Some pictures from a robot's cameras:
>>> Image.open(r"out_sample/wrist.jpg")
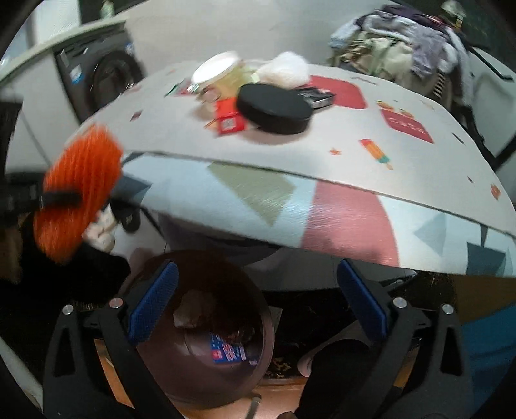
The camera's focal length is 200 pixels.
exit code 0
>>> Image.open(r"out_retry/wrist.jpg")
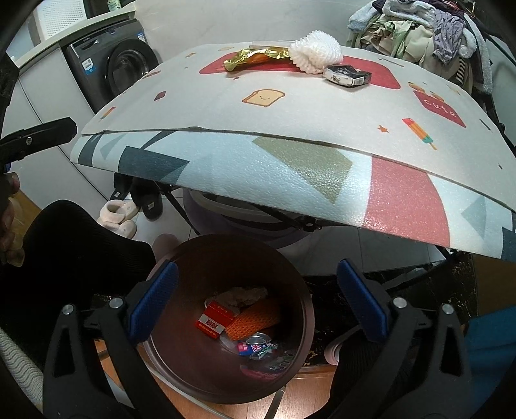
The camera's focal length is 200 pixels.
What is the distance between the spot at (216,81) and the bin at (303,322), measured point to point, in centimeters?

around 37.2 cm

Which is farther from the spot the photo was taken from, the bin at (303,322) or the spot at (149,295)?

the bin at (303,322)

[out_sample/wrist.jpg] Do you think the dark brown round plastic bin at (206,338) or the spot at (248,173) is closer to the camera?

the spot at (248,173)

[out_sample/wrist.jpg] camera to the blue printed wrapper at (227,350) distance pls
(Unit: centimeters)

around 37.2 cm

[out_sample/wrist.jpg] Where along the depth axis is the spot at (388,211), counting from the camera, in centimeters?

around 14.6 cm

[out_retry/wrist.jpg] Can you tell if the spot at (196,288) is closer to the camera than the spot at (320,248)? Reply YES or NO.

YES

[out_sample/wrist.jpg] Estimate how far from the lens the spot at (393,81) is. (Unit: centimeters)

around 52.3 cm

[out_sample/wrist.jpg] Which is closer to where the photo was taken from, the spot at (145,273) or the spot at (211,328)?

the spot at (145,273)

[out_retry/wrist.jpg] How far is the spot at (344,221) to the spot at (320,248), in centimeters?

around 52.3 cm

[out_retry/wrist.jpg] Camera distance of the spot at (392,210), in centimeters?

around 12.0 cm

